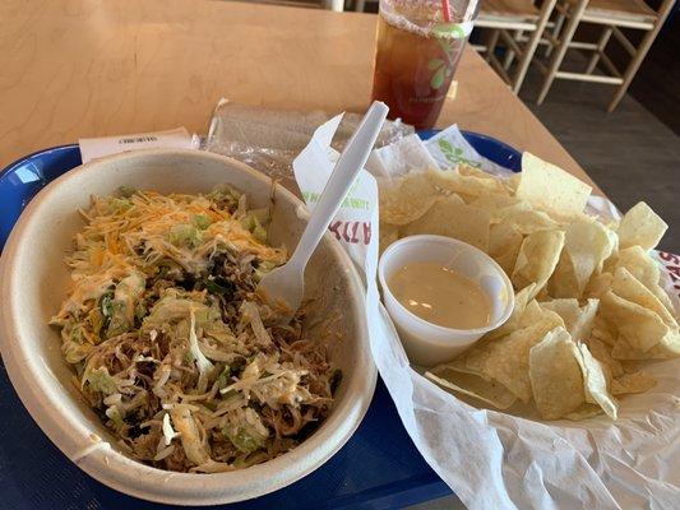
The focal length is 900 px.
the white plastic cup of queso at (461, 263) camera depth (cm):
52.8
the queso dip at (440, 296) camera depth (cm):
51.4
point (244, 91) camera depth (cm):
63.8
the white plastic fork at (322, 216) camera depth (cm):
45.3
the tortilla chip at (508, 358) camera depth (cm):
47.8
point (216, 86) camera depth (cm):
63.4
